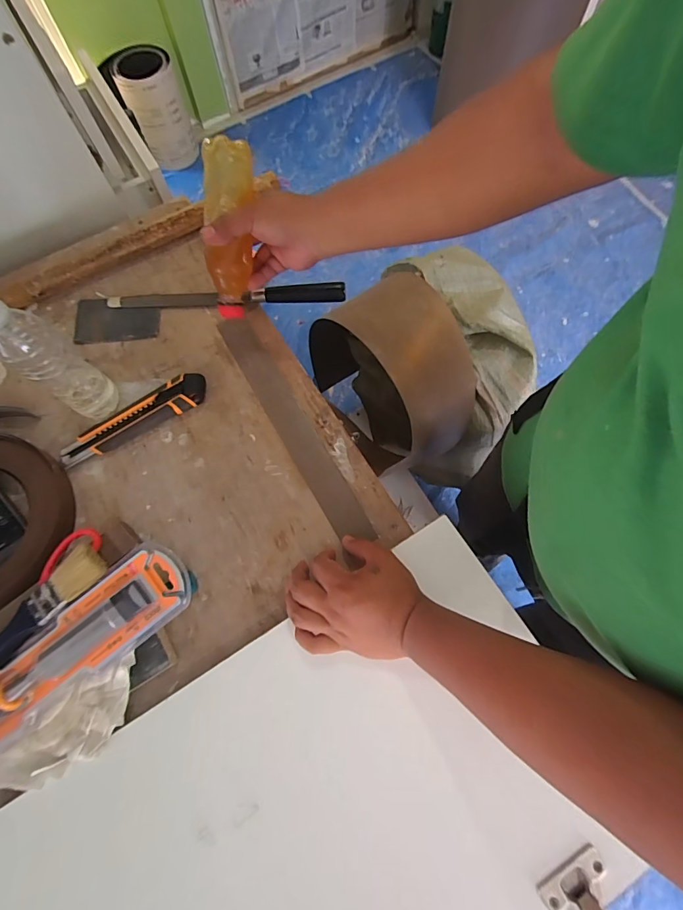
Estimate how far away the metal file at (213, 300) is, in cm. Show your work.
Opposite edges: (106, 301), (346, 292)
Real span across the line of sight ≈ 33.0 cm
Span in pixels = √((346 - 106)² + (301 - 292)²) = 240 px
Focal length ≈ 420 px
Distance from the camera = focal length × real span / span in pixels = 420 × 33.0 / 240 = 57.8 cm
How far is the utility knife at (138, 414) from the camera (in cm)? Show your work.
Opposite edges: (60, 454), (206, 381)
Real span across the line of sight ≈ 20.4 cm
Span in pixels = √((206 - 60)² + (454 - 381)²) = 163 px
Distance from the camera = focal length × real span / span in pixels = 420 × 20.4 / 163 = 52.6 cm
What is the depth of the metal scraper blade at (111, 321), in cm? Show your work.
Opposite edges: (74, 320), (160, 320)
Real span across the line of sight ≈ 11.8 cm
Span in pixels = 160 - 74 = 86 px
Distance from the camera = focal length × real span / span in pixels = 420 × 11.8 / 86 = 57.6 cm
